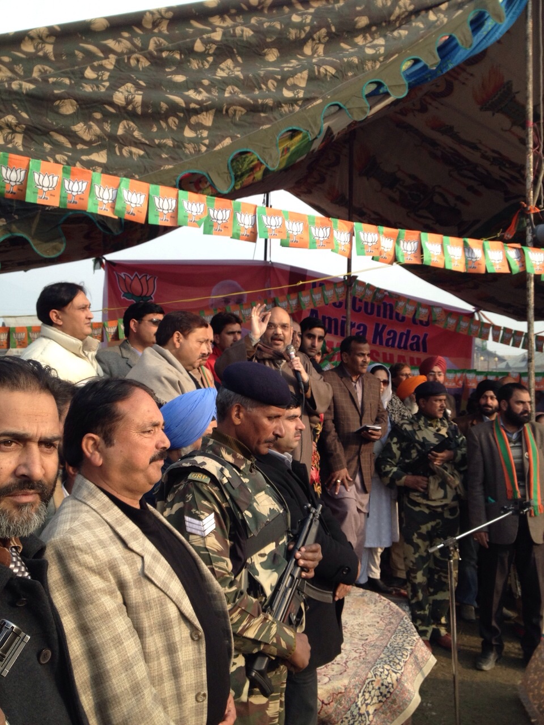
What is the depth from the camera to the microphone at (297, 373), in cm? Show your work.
Edge pixels: (287, 345), (305, 398)
Actual size across the view: about 35.8 cm
Size in pixels = sqrt((305 - 287)^2 + (398 - 345)^2) = 56 px
Focal length: about 640 px
Depth = focal length * actual size / size in pixels = 640 * 35.8 / 56 = 409.1 cm
